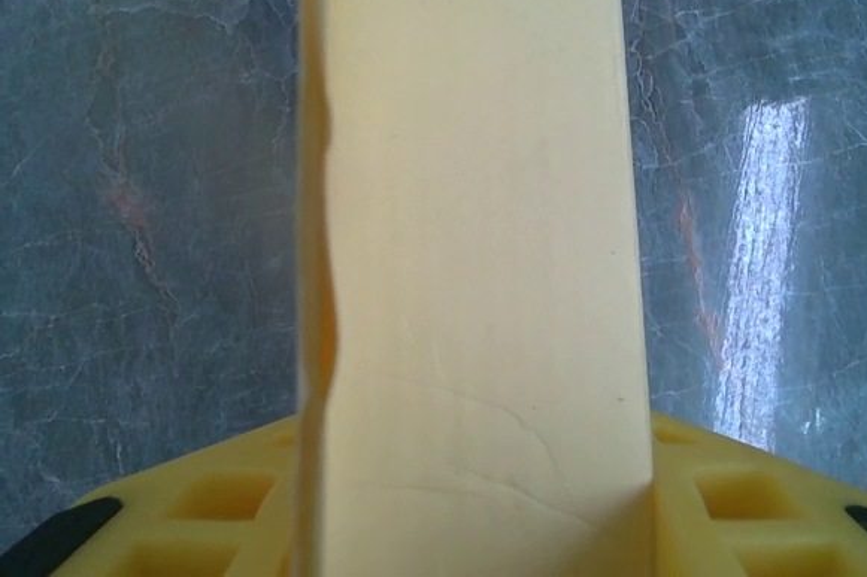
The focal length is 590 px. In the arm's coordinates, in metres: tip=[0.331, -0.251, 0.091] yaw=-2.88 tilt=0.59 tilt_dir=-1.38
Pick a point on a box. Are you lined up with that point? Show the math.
Box: pixel (470, 191)
Where the gripper would land: (477, 437)
Gap right in the picture ≈ -0.001 m
Gap up in the picture ≈ 0.034 m
Picture right, in the arm's axes = (cos(yaw), sin(yaw)) = (cos(-2.88), sin(-2.88)) = (-0.966, -0.259)
Picture up, in the arm's axes = (-sin(yaw), cos(yaw)) = (0.259, -0.966)
Move = gap right × picture right + gap up × picture up = -0.001 × (-0.966, -0.259) + 0.034 × (0.259, -0.966) = (0.010, -0.033) m
Goal = tip + move = (0.331, -0.251) + (0.010, -0.033) = (0.341, -0.284) m
Length of the move = √(0.010² + (-0.033)²) = 0.034 m
Lined up (within 0.02 m)? 0.034 ≥ 0.02, so no
